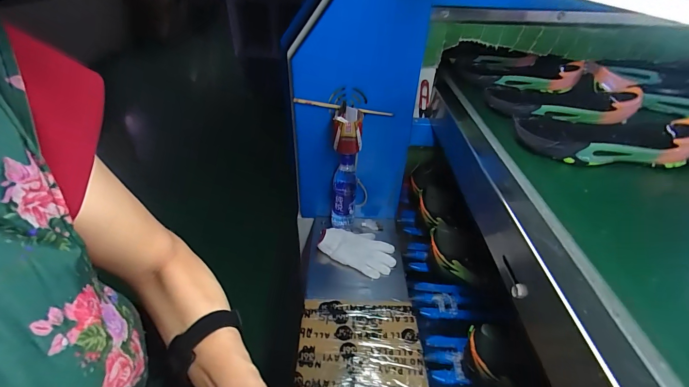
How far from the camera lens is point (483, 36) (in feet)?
2.285

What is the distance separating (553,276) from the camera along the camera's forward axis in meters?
0.329

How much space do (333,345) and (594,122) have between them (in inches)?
25.35

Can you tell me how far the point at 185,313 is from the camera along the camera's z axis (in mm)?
335

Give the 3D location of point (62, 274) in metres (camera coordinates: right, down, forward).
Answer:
(-0.168, 0.048, 0.196)

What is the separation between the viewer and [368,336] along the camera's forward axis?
2.191 feet

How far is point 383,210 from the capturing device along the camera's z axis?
93.5 cm

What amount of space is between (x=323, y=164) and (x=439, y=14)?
16.53 inches

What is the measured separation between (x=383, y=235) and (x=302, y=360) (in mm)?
392

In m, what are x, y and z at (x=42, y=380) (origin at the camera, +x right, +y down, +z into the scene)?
(-0.154, 0.096, 0.168)

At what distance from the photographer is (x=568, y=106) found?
0.604 m

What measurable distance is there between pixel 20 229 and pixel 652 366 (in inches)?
17.67

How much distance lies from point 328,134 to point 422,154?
273 mm

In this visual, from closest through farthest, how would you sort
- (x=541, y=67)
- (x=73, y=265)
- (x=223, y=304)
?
(x=73, y=265)
(x=223, y=304)
(x=541, y=67)

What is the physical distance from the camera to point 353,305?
2.369ft

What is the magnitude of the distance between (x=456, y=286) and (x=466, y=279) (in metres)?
0.042

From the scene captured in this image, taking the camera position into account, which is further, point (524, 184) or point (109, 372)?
point (524, 184)

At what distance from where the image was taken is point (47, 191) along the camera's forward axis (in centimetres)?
19.9

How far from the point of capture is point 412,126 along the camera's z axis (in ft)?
2.614

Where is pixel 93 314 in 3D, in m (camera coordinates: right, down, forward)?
(-0.159, 0.077, 0.209)

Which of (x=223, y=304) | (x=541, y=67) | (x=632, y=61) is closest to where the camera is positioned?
(x=223, y=304)

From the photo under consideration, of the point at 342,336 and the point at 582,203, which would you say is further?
the point at 342,336

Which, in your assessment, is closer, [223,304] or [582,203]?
[223,304]
